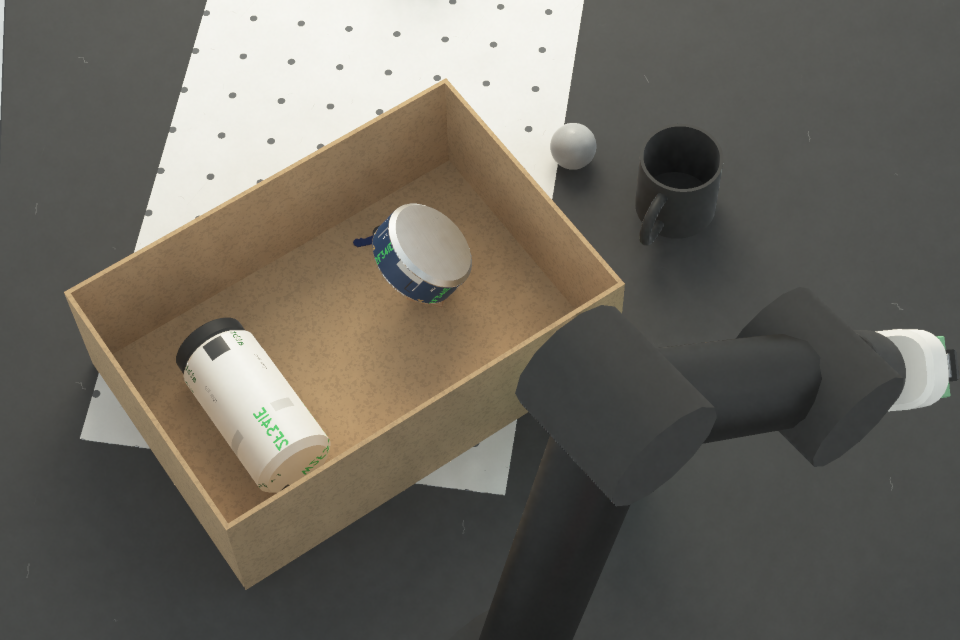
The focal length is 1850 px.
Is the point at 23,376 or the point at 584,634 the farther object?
the point at 23,376

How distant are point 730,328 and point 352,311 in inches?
13.17

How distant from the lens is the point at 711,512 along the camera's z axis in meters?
1.54

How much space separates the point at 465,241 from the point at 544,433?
180 mm

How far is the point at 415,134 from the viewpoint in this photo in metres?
1.66

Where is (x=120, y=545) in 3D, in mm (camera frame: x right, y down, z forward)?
(-298, 187, 1538)

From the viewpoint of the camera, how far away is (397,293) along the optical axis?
1.65 metres

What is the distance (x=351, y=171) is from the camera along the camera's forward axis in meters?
1.64

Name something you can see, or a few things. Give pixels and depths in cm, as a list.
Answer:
- jar (252, 404): 152.0 cm

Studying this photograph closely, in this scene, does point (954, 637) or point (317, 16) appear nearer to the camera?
point (954, 637)

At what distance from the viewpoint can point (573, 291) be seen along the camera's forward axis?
1.62 m

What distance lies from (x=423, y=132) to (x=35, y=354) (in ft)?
1.30

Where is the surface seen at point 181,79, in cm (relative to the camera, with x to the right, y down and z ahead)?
(-28.7, -23.1, 178.3)

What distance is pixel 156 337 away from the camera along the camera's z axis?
5.360ft

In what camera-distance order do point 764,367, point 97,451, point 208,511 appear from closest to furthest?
point 764,367, point 208,511, point 97,451

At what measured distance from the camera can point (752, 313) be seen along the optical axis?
1.64 metres

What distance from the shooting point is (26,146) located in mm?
1745

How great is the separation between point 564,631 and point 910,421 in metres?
0.50
